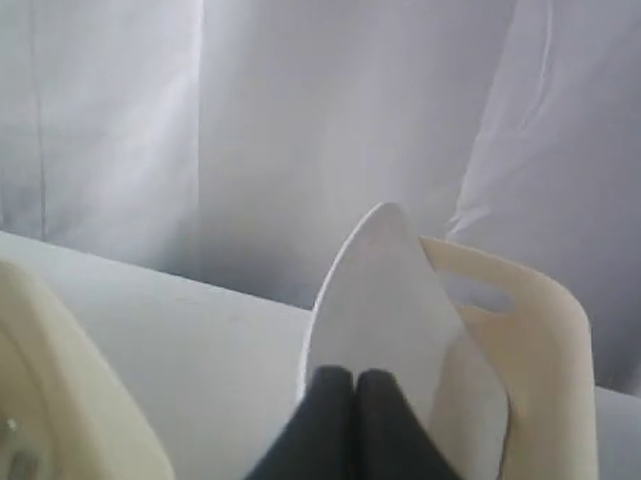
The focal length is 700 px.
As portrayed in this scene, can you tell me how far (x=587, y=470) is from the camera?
1.354ft

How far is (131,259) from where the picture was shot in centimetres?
76.5

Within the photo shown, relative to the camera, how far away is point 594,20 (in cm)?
53.2

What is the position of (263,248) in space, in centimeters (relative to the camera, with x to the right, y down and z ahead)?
(-5.9, 0.9, 72.2)

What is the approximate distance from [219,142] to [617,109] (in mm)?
353

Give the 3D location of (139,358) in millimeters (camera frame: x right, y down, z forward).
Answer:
(-159, 105, 628)

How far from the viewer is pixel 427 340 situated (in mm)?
561

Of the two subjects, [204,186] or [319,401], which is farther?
[204,186]

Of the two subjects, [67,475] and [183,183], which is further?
[183,183]

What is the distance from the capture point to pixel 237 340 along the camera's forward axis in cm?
66.1

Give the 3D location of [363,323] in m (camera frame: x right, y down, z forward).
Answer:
(0.030, 0.058, 0.485)

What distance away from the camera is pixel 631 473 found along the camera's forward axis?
0.590 metres

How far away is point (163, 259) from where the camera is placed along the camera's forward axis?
2.478 ft

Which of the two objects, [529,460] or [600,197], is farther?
[600,197]

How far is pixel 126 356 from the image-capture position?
0.629 metres

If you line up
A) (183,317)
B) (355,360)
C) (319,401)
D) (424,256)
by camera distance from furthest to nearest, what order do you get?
(183,317) > (424,256) > (355,360) > (319,401)

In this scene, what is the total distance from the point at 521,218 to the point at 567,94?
0.128m

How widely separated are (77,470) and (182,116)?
323 millimetres

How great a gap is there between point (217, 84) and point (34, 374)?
28.5 cm

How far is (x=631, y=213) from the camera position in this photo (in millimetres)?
628

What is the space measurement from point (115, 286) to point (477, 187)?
0.362 metres

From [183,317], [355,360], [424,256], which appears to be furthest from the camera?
[183,317]

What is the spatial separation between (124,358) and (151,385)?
39mm
